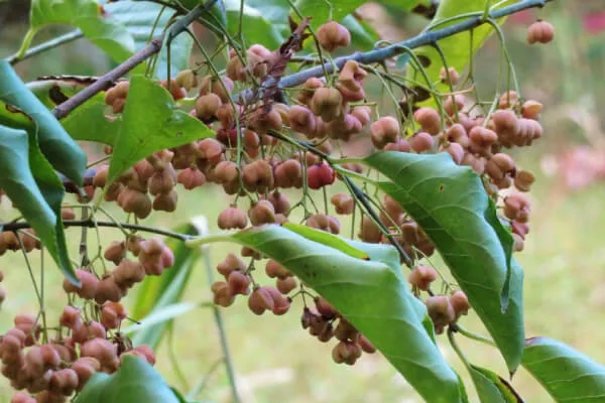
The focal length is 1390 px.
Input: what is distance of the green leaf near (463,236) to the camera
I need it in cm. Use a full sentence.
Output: From the viewpoint of this photo, the green leaf near (463,236) is 42.5 centimeters away.
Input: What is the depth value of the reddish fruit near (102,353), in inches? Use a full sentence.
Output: In this image, the depth of the reddish fruit near (102,353) is roughly 17.0 inches.
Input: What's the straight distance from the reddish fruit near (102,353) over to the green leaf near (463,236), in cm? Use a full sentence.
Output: The reddish fruit near (102,353) and the green leaf near (463,236) are 11.7 centimeters apart.
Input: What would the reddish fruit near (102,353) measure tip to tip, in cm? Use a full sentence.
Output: The overall length of the reddish fruit near (102,353) works out to 1.2 centimeters.
